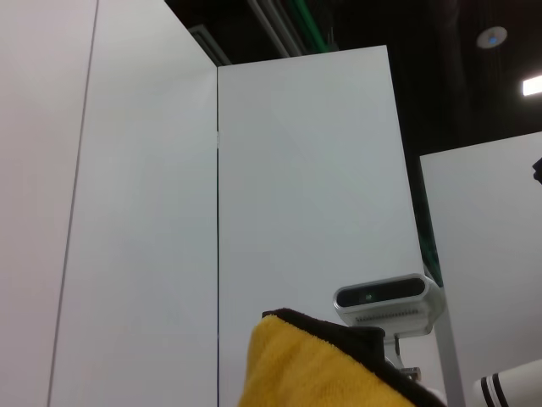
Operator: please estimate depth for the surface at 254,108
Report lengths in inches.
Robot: approximately 47.7 inches
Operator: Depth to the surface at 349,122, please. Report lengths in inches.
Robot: approximately 45.9 inches
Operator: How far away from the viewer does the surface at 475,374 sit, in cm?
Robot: approximately 136.3 centimetres
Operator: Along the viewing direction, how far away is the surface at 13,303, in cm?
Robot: approximately 57.8 centimetres
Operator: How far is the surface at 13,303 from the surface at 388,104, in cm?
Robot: approximately 87.9 centimetres
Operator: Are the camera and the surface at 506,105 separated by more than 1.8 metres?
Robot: yes
